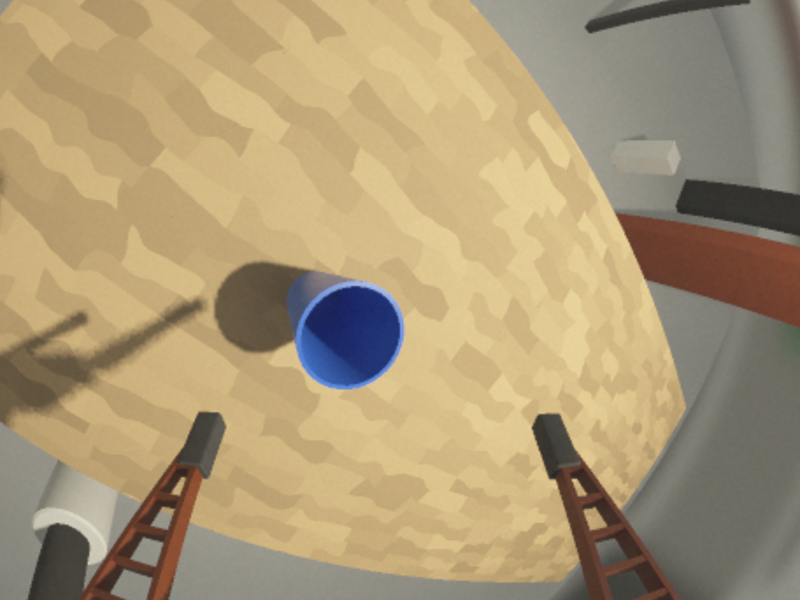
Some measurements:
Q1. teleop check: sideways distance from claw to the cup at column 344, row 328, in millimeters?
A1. 29 millimeters to the left

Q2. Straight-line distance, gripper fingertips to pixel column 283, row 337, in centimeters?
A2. 21 centimeters

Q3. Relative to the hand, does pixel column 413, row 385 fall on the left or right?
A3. right

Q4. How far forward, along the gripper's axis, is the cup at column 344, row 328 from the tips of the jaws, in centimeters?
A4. 17 centimeters

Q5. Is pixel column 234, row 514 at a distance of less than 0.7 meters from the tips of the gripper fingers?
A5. yep

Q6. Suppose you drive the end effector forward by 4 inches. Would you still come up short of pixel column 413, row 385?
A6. yep

